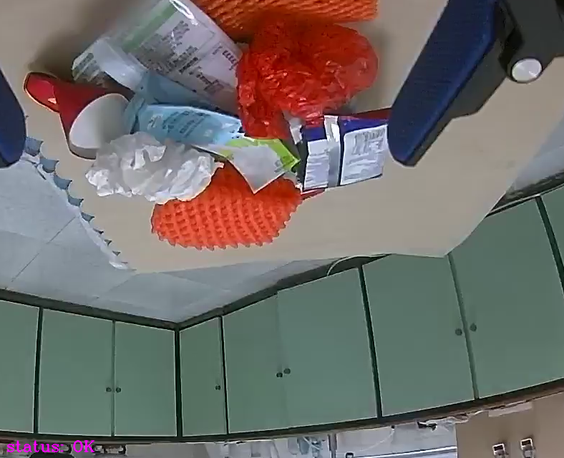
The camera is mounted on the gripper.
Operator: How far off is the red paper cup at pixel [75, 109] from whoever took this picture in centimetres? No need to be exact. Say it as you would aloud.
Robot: twenty-eight centimetres
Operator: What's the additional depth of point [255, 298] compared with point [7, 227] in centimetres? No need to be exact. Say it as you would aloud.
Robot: ninety-eight centimetres
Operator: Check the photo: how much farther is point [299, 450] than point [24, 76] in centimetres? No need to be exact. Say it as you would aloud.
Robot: two hundred sixteen centimetres
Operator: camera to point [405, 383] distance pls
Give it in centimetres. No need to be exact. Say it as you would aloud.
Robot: one hundred sixty-six centimetres
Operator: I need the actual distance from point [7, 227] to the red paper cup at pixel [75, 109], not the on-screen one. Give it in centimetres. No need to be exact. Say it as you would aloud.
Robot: one hundred forty-two centimetres
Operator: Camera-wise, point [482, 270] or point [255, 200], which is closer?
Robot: point [255, 200]
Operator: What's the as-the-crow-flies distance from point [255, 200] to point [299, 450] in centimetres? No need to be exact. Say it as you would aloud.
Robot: two hundred forty-eight centimetres
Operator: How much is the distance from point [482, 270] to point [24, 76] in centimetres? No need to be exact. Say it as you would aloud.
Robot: one hundred sixty-five centimetres
